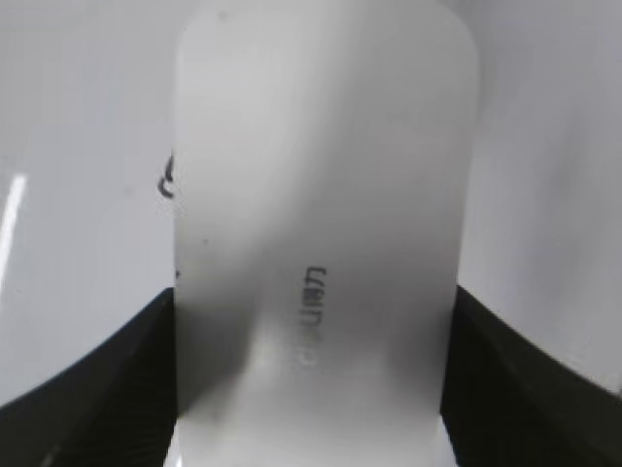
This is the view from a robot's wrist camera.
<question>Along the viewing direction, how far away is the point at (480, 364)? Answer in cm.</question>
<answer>9.0</answer>
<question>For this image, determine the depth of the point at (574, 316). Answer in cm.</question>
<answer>21.7</answer>
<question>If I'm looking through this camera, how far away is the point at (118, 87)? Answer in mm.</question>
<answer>218</answer>
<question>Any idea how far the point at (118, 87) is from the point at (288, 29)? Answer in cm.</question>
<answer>15.1</answer>
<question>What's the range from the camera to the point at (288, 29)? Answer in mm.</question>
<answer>95</answer>
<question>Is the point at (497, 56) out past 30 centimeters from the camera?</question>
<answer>no</answer>
